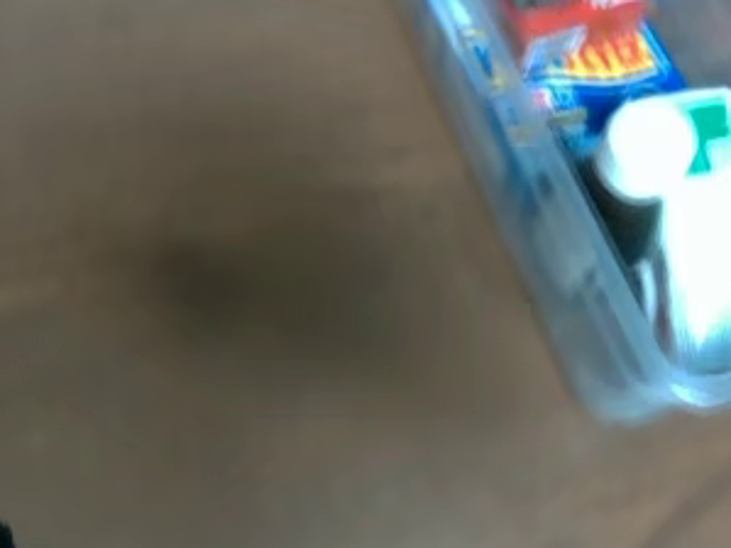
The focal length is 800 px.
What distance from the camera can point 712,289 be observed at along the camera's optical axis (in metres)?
0.333

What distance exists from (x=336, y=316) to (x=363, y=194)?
65mm

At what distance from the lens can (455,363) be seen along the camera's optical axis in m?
0.361

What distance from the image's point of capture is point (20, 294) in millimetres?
365

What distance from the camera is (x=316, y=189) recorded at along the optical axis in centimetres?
39.1

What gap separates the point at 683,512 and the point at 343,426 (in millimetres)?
152

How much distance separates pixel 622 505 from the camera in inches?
13.36

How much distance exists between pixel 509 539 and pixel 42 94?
31.1 cm

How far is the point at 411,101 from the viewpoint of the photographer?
41.3 centimetres

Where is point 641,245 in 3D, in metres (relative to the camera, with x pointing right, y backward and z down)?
(0.107, -0.306, -0.011)

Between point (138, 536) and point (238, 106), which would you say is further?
point (238, 106)

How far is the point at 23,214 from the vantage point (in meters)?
0.380

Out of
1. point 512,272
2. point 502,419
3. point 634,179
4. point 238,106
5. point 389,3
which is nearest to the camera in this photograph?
point 634,179

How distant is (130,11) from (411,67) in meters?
0.153

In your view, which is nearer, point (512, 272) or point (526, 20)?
point (526, 20)

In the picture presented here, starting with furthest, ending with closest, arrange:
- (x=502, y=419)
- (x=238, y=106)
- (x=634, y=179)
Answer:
(x=238, y=106) → (x=502, y=419) → (x=634, y=179)

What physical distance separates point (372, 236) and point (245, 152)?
77mm

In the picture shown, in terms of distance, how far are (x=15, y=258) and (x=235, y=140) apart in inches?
4.64

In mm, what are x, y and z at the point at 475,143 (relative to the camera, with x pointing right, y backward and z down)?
(53, -384, -63)

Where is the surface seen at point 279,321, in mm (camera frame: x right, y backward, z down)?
(-39, -365, 22)

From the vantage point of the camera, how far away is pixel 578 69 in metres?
0.382

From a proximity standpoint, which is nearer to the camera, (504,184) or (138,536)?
(138,536)

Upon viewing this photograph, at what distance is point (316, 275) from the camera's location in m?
0.375
